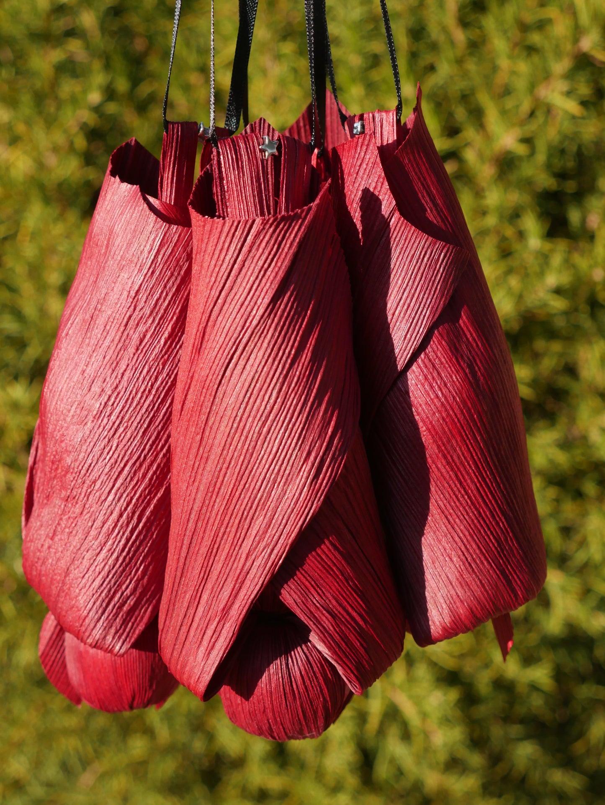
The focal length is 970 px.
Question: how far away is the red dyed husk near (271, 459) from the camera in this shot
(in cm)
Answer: Around 18cm.

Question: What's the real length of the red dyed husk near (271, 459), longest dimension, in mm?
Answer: Around 115mm, longest side.

